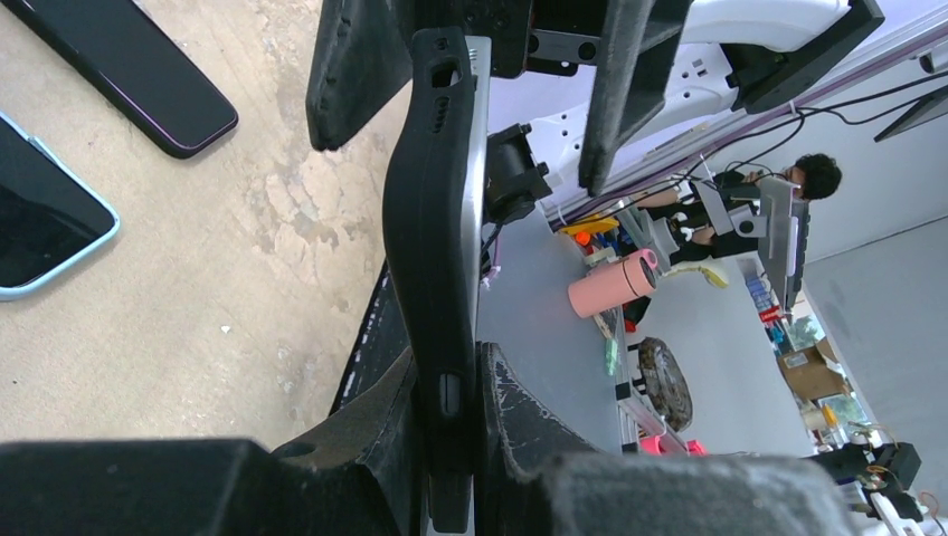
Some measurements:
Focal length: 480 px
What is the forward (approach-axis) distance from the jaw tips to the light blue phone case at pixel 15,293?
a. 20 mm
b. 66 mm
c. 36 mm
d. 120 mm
b
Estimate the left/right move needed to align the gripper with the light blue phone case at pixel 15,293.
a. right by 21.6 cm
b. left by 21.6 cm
b
